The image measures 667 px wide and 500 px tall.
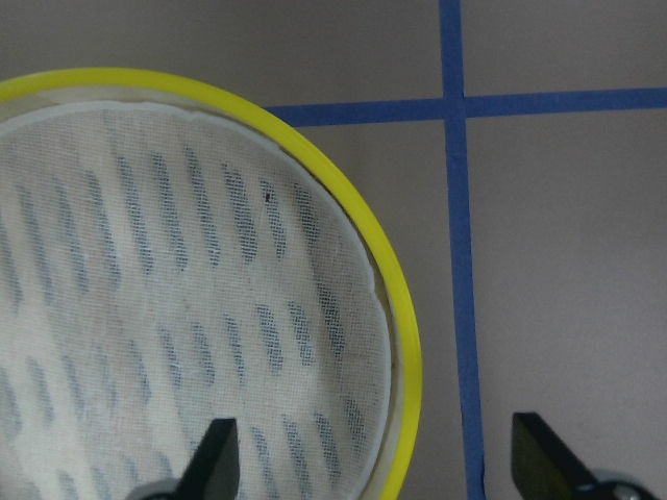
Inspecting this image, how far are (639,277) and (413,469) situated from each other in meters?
0.14

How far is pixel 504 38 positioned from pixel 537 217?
0.278 feet

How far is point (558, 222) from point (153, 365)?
0.646 feet

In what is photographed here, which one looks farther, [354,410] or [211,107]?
[354,410]

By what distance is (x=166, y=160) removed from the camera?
20.4cm

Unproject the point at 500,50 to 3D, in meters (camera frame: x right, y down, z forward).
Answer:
(0.075, -0.091, 0.223)

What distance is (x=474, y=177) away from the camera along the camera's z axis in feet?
0.74

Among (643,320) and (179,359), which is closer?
(179,359)

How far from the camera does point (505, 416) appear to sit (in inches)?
9.17

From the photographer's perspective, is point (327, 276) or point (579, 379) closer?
point (327, 276)

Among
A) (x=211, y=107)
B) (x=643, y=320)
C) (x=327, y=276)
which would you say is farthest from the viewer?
(x=643, y=320)

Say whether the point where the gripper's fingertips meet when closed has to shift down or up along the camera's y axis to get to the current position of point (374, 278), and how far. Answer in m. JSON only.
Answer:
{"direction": "up", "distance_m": 0.047}

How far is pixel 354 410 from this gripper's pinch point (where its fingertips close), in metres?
0.05

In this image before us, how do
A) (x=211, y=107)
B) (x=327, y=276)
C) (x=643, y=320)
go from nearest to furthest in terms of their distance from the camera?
1. (x=211, y=107)
2. (x=327, y=276)
3. (x=643, y=320)

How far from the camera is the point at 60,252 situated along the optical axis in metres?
0.21

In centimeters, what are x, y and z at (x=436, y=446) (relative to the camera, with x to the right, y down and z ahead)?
(4.6, 9.7, 23.3)

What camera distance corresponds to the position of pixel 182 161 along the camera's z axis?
0.672 feet

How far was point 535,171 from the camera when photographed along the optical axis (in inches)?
8.93

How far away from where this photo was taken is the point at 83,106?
0.632 ft

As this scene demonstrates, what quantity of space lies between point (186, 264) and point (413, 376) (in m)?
0.11

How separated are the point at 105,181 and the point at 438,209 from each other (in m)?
0.15

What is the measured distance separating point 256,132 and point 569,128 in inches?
5.75

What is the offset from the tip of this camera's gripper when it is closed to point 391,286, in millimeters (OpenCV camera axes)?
(8, -45, 21)

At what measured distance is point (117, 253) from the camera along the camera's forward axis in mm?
209

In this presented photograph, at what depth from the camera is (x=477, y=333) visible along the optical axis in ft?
0.76

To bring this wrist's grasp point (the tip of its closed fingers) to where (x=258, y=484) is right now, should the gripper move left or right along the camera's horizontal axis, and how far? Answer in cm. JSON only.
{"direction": "left", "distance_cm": 4.7}

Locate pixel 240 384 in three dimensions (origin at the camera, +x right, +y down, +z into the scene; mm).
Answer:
(-44, 61, 213)
